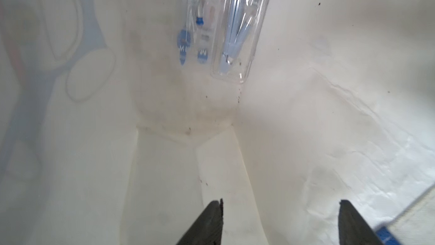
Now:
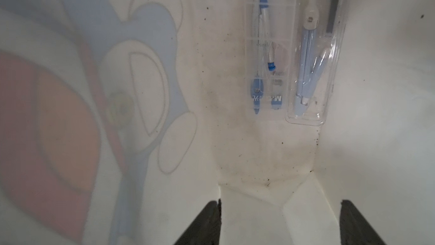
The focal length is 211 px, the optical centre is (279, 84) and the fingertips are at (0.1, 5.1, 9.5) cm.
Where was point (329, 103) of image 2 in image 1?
[251, 66]
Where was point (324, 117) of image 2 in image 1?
[245, 77]
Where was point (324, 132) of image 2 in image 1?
[244, 92]
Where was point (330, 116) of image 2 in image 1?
[250, 77]
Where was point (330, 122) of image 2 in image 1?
[250, 82]
